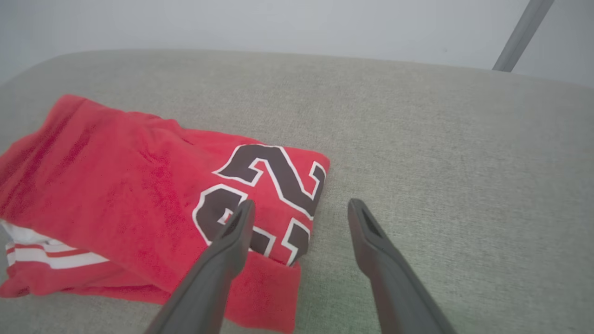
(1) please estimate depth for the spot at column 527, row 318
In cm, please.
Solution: 12.8
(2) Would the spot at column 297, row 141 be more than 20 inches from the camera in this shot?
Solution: No
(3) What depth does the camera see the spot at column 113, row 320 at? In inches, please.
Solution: 6.0
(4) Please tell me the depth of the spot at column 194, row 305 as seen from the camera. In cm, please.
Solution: 6.0
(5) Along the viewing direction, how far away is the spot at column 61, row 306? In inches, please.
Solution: 6.3
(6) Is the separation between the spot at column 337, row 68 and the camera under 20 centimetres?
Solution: No
